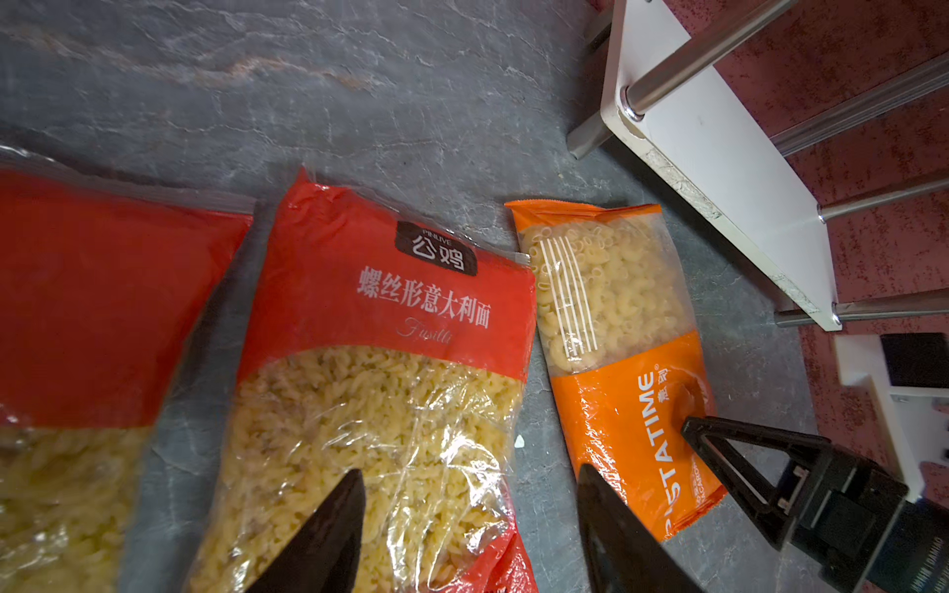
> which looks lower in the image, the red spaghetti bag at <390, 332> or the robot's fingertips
the robot's fingertips
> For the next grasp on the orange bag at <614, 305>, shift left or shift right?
right
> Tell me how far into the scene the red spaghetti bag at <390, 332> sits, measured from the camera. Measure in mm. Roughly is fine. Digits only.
165
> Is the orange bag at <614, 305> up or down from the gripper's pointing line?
down
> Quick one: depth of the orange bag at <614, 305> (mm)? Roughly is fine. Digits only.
272
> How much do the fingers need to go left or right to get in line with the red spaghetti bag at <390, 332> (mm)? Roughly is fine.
left: 38
